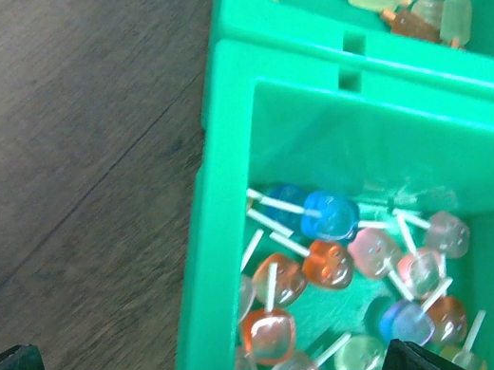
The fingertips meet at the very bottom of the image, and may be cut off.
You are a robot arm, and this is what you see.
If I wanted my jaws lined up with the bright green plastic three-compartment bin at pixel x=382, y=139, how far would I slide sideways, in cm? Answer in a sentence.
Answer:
Measured left/right from the fingertips, the bright green plastic three-compartment bin at pixel x=382, y=139 sits 5.1 centimeters right.
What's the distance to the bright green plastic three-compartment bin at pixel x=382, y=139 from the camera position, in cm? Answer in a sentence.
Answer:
In camera coordinates, the bright green plastic three-compartment bin at pixel x=382, y=139 has a depth of 11.2 centimeters.
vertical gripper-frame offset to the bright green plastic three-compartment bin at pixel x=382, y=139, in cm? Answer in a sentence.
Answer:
To line the gripper up with the bright green plastic three-compartment bin at pixel x=382, y=139 in its own frame, it must move 4.9 centimeters up.
